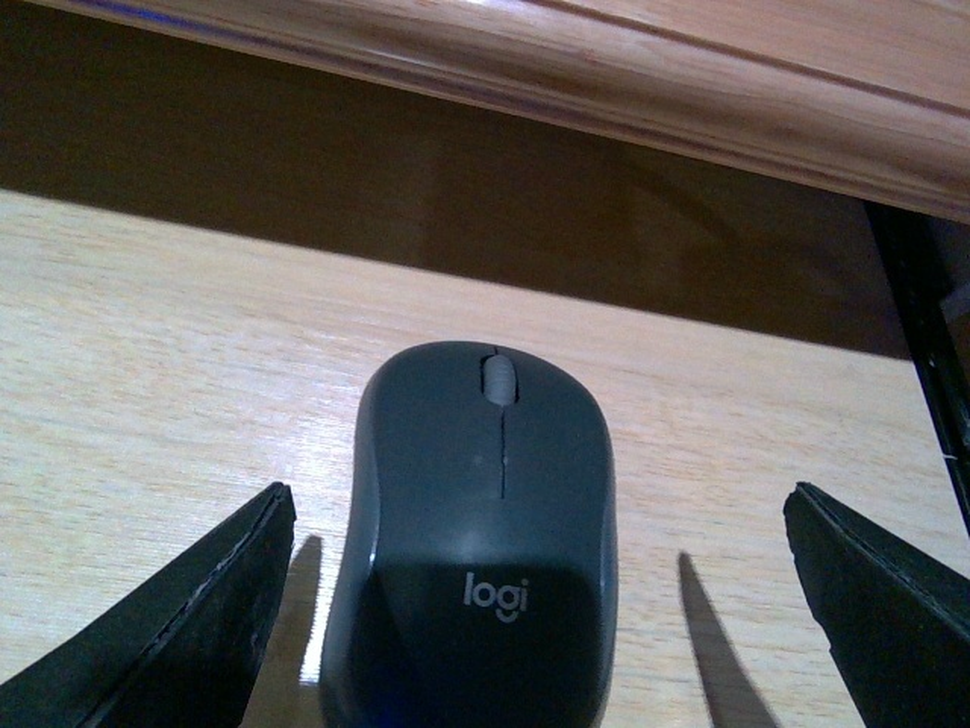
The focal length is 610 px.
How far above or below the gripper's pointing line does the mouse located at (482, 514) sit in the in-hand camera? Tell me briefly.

Around 0.2 in down, I think.

